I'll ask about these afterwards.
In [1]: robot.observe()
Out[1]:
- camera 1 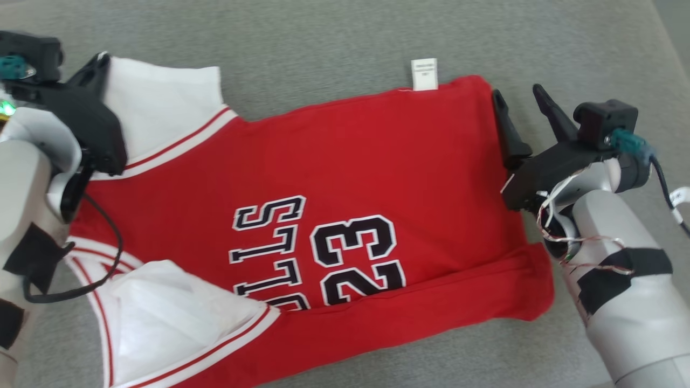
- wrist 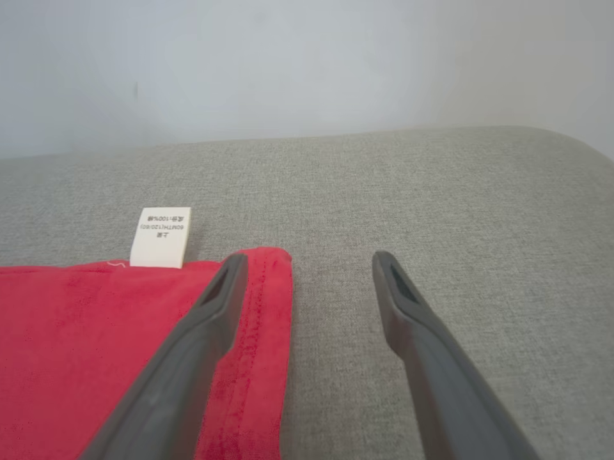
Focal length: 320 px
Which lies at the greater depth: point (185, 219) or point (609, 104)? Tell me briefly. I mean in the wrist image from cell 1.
Point (609, 104), by depth.
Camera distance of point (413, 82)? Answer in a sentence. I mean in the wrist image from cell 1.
It's about 377mm away.
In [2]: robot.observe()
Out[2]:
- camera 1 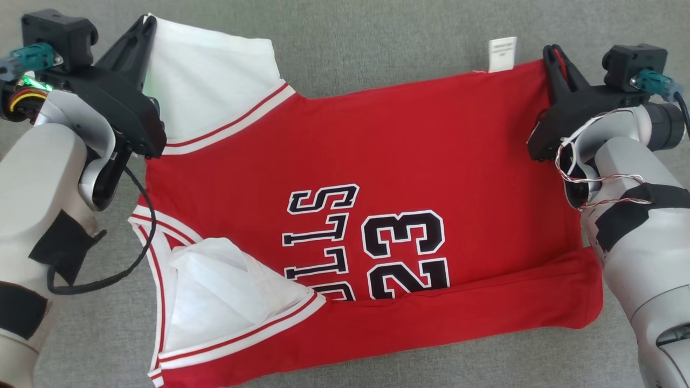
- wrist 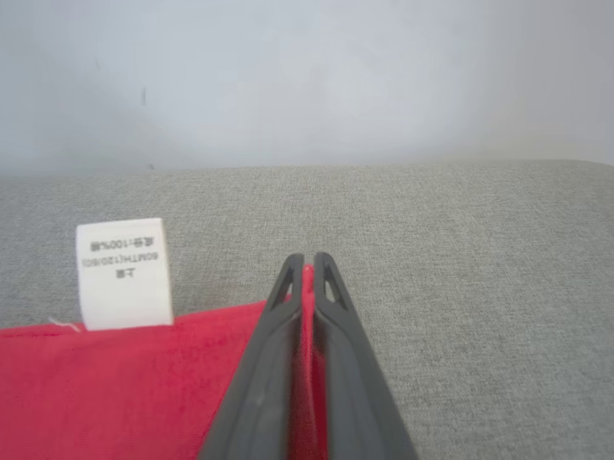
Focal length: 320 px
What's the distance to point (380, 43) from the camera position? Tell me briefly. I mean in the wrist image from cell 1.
Maybe 351mm.
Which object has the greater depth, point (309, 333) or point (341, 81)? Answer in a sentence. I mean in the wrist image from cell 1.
Point (341, 81) is farther.
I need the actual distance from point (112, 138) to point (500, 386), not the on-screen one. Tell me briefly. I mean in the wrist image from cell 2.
Close to 416mm.
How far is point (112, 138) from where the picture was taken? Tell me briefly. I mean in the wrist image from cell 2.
Around 362mm.
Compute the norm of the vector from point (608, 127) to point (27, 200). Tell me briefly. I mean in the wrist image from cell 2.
About 551mm, straight-line.
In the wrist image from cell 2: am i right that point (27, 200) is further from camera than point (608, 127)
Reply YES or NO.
NO
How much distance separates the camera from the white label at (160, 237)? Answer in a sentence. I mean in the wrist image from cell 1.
I'd estimate 162mm.
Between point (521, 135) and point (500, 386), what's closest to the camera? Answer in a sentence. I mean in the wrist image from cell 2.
Point (500, 386) is nearer.
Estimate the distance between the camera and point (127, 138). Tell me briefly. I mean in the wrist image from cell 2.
Maybe 363mm.
